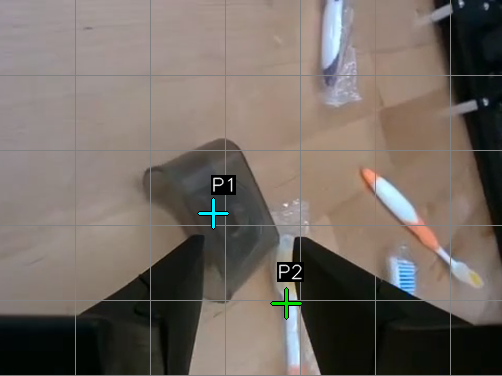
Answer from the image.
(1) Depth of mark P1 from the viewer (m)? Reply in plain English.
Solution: The depth at mark P1 is 0.121 meters.
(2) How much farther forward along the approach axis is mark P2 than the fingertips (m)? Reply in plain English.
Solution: The remaining forward travel before the fingers are even with mark P2 is 0.045 meters.
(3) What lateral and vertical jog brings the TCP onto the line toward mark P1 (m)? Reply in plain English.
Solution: The sideways and vertical offset from the gripper's axis to mark P1 is 0.011 meters left and 0.007 meters up.
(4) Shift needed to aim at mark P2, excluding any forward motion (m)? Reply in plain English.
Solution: In the wrist camera view, aligning the jaws with mark P2 takes a move of 0.025 meters right and 0.057 meters down.
